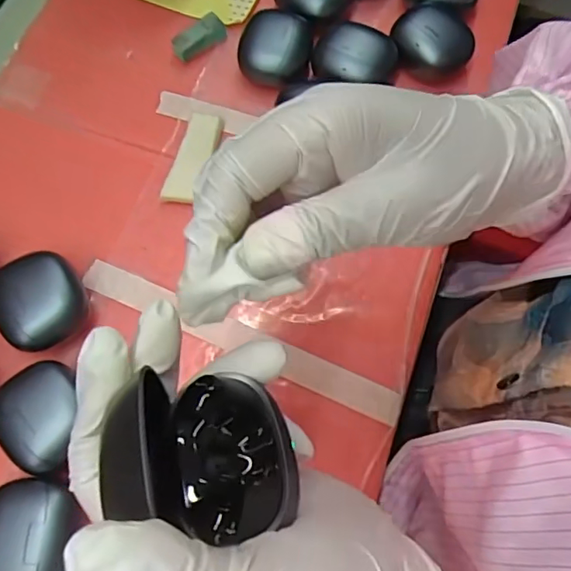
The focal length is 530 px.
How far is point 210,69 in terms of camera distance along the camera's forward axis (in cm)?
38.9

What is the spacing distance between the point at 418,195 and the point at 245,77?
251 millimetres

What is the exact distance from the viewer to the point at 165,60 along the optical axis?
0.394 metres

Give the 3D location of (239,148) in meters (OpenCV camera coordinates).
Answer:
(-0.015, -0.044, 0.173)

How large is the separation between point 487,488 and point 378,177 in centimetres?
12.5

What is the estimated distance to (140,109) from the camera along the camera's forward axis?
37.9 centimetres

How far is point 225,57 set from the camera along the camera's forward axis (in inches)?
15.37

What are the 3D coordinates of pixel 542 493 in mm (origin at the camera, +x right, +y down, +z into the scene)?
(86, 69, 178)

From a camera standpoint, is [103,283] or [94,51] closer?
[103,283]

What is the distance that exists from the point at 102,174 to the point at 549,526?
0.322 meters

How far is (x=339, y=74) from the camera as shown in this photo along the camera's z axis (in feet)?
1.196

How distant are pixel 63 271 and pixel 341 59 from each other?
22.8 centimetres

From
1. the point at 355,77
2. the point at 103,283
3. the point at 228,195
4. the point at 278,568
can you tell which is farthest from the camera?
the point at 355,77

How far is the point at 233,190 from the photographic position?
17.1 cm

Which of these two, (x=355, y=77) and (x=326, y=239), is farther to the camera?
(x=355, y=77)

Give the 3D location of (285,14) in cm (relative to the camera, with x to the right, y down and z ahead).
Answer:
(0.0, -19.3, 38.0)

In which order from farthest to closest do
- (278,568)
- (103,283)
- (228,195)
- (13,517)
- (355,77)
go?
(355,77) > (103,283) > (13,517) > (228,195) > (278,568)

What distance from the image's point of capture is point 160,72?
1.282ft

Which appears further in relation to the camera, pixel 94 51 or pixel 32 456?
pixel 94 51

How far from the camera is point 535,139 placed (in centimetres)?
19.3

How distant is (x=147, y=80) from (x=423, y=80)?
0.655 ft

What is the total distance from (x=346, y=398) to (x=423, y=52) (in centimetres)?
24.4

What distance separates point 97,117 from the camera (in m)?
0.376
